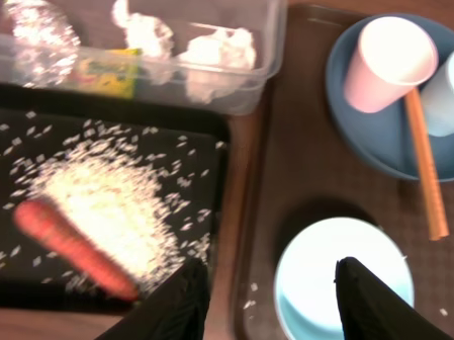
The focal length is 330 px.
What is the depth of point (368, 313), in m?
0.068
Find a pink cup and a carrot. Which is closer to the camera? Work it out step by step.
Pink cup: at (393, 63), depth: about 33.8 cm
Carrot: at (40, 222), depth: about 27.9 cm
Compare the depths: 27.9 < 33.8
Closer to the camera: carrot
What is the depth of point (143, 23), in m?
0.337
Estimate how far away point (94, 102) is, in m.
0.323
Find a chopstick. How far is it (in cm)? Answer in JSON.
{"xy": [434, 204], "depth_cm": 29.1}
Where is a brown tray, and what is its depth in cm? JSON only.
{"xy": [318, 184], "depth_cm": 35.0}
